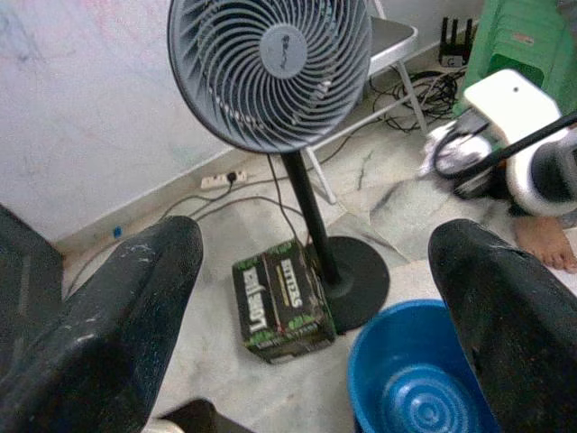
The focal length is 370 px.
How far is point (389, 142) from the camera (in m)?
1.271
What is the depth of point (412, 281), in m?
0.934
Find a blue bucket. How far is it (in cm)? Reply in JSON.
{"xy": [413, 383], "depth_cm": 78.6}
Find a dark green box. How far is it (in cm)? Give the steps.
Location: (283, 310)
Edge pixels: (262, 254), (296, 356)
Apparent size = √((296 − 262)² + (356 − 254)²) = 108 px
Actual size ≈ 25.5 cm
Distance from the camera = focal length × actual size ÷ apparent size = 370 × 25.5 ÷ 108 = 87.4 cm
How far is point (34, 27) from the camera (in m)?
0.925
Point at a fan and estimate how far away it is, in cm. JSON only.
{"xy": [269, 71], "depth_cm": 44.9}
